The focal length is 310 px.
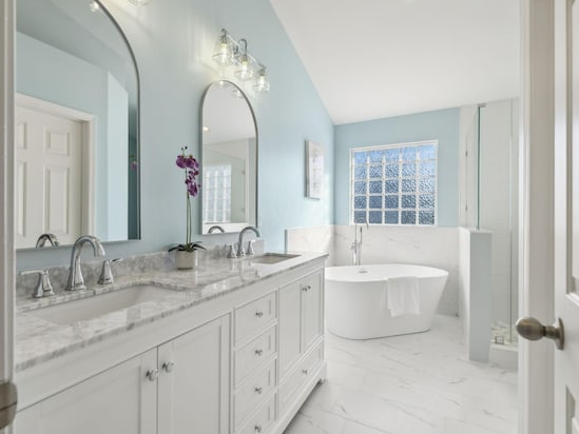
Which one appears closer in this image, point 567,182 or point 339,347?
point 567,182

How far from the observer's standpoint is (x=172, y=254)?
1674 mm

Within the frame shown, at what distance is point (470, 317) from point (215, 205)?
7.33 feet

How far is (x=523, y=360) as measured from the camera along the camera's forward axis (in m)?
1.17

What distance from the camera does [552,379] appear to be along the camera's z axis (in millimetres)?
1073

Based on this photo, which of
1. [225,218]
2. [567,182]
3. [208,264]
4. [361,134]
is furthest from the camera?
[361,134]

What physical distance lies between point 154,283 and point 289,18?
2.61m

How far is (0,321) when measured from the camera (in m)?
0.35

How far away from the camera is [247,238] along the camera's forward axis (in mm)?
2381

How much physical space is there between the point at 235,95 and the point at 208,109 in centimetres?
34

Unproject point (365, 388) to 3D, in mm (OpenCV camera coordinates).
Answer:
(521, 1187, 2180)

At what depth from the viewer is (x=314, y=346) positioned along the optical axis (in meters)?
2.12

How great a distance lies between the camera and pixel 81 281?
3.84 ft

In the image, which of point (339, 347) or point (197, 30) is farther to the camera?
point (339, 347)

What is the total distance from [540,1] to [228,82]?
1.68m

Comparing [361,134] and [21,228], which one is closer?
[21,228]

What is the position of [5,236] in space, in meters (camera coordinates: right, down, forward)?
(-0.34, 0.02, 0.36)

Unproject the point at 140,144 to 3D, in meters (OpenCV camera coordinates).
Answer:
(-0.74, -0.36, 1.52)

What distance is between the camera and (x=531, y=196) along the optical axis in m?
1.04

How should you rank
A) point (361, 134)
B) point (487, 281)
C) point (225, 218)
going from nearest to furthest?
point (225, 218)
point (487, 281)
point (361, 134)

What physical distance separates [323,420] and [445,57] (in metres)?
3.18

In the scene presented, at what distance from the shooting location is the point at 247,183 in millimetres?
2382

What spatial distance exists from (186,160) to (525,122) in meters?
1.48
